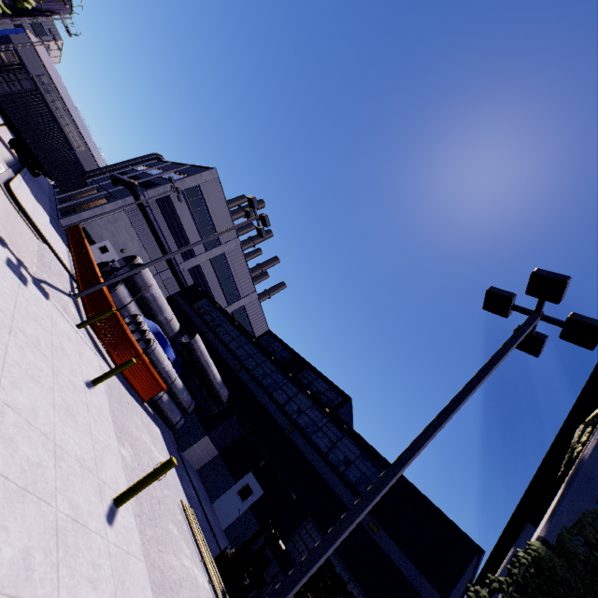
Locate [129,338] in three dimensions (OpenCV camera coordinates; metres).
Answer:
(-7.61, 1.78, 13.41)

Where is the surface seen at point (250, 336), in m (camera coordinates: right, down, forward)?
(-3.76, 2.96, 23.36)

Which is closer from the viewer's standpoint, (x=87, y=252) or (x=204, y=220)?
(x=87, y=252)

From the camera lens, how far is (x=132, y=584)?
4.71 metres

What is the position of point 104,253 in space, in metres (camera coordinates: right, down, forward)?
(-18.77, -4.37, 28.81)

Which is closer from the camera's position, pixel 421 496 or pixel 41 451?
pixel 41 451

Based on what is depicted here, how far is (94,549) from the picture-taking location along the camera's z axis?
4.32 meters

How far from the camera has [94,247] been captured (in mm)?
28172

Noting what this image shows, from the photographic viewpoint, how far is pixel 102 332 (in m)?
13.1

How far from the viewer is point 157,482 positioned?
955 centimetres

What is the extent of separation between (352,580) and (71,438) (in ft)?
37.9

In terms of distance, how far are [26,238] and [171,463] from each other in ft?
39.7

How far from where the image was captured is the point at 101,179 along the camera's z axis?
43.3 m

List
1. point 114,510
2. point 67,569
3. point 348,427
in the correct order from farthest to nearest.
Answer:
point 348,427
point 114,510
point 67,569

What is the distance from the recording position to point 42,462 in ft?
14.3

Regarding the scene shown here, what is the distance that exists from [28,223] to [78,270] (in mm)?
3746

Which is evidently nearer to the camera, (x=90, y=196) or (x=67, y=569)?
(x=67, y=569)

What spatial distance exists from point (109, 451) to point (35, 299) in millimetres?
4610

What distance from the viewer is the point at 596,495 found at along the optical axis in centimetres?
426

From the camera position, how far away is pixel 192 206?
32.2 meters

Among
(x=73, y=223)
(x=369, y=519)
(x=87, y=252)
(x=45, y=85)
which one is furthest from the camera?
(x=45, y=85)

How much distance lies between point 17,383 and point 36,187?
26345 mm

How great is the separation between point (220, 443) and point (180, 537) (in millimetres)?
9693
